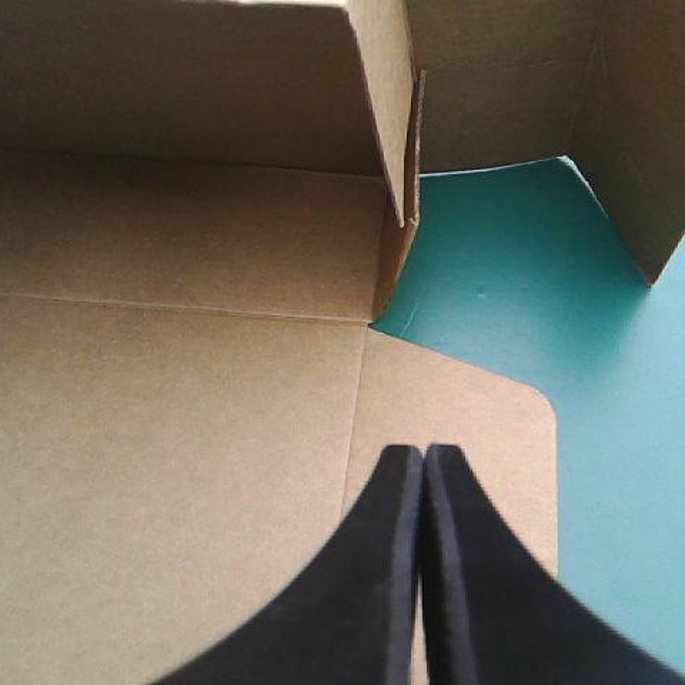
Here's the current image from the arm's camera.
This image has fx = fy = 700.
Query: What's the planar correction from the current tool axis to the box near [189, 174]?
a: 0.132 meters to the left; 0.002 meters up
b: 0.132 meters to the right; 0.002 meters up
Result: a
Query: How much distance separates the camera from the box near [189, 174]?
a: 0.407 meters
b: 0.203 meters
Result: a
